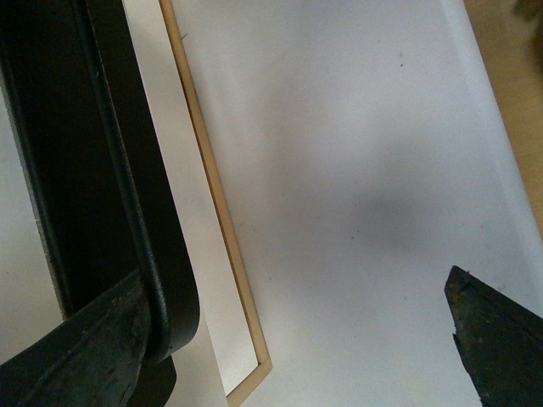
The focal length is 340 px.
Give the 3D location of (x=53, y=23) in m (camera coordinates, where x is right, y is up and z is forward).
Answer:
(-0.061, 0.051, 0.094)

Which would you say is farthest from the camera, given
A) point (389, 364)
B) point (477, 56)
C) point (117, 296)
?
point (389, 364)

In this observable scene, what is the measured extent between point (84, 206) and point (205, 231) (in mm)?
171

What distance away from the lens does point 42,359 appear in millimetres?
64

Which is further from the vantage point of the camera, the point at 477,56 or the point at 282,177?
the point at 282,177

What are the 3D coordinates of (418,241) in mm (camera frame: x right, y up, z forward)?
(86, -20, 197)

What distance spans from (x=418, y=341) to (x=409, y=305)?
2.3cm

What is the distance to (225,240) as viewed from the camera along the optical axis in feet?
0.873

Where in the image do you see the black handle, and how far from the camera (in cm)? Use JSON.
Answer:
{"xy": [111, 170], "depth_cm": 9.2}

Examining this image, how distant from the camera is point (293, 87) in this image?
0.725ft

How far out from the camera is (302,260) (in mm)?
237

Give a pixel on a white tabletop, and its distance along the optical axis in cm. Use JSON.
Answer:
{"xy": [356, 170], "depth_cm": 20.9}

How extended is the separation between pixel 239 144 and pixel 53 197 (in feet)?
0.547

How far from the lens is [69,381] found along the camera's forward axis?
0.065 metres

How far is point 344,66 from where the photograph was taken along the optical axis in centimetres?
20.3

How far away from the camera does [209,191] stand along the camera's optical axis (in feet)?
0.879

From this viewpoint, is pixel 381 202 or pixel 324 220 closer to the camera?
pixel 381 202

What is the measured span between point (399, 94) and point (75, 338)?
0.189 meters

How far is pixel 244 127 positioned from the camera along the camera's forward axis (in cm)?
24.3
